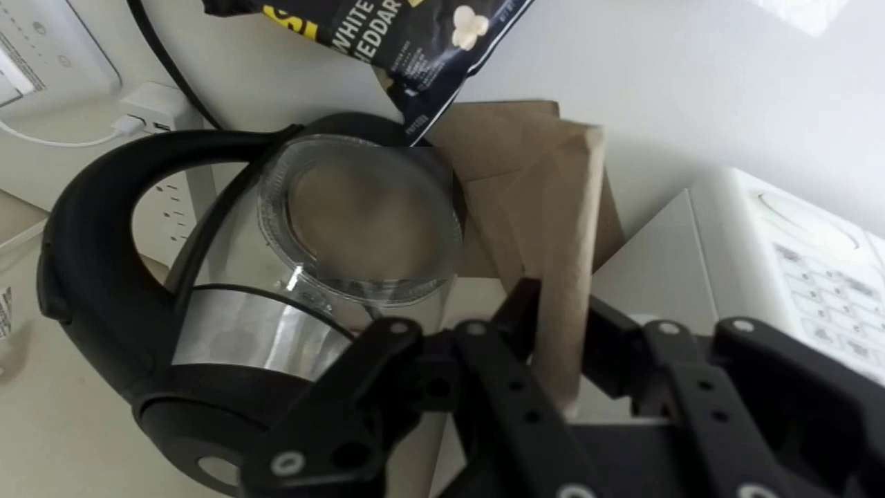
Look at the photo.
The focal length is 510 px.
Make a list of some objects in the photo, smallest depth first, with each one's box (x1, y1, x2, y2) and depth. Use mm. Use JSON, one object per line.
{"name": "black popcorn bag", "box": [203, 0, 533, 141], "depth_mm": 255}
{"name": "white microwave", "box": [579, 169, 885, 421], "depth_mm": 262}
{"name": "white power strip", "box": [0, 0, 120, 118], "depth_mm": 350}
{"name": "black power cord", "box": [127, 0, 225, 130], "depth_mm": 350}
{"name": "white usb charger", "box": [0, 61, 203, 148], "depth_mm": 357}
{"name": "electric glass kettle", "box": [38, 113, 465, 496], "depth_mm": 362}
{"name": "white cable", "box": [0, 116, 145, 148], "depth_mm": 365}
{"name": "white power strip", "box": [120, 83, 230, 278], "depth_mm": 434}

